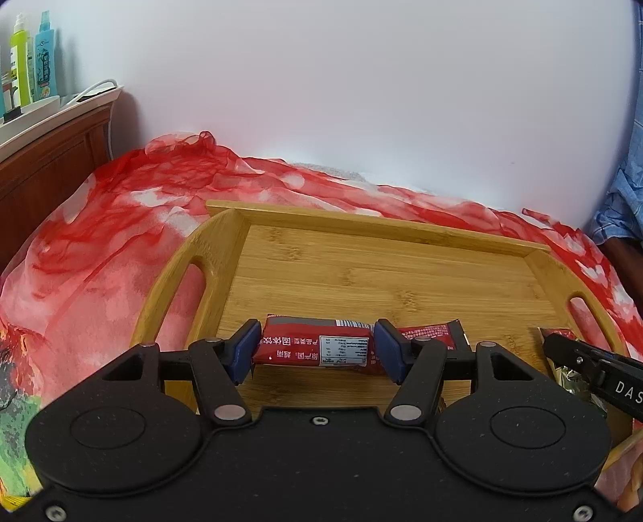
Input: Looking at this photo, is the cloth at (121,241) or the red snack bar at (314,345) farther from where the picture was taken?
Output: The cloth
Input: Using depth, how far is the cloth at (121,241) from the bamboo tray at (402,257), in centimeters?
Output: 26.3 centimeters
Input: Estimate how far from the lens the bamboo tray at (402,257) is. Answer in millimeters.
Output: 256 millimeters
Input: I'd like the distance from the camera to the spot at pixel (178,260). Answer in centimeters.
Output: 17.4 centimeters
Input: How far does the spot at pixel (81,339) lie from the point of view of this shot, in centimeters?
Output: 15.4 centimeters
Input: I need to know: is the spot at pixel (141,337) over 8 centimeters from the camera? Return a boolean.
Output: True
